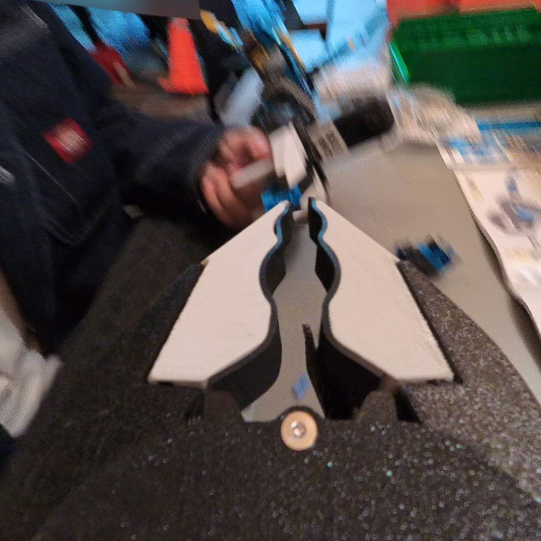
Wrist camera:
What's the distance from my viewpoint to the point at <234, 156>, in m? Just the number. 0.293
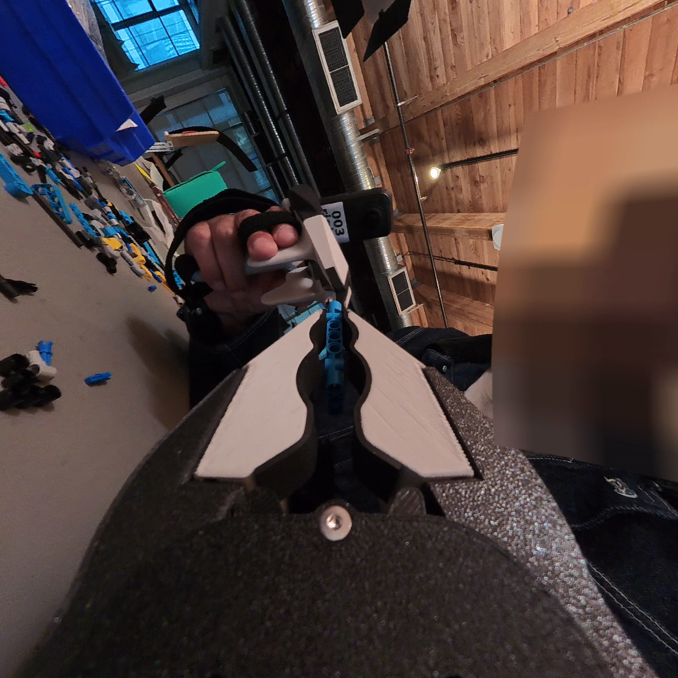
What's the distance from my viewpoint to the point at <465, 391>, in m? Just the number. 0.338
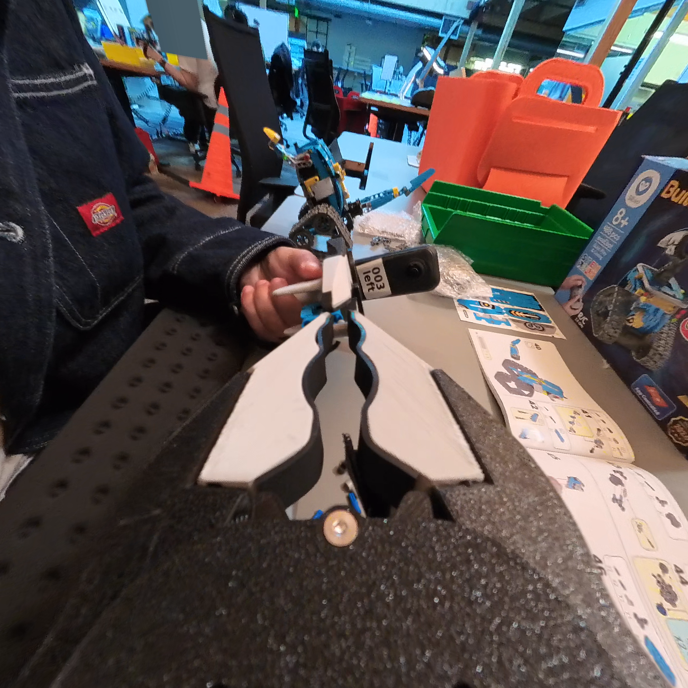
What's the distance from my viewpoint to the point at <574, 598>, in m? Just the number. 0.046
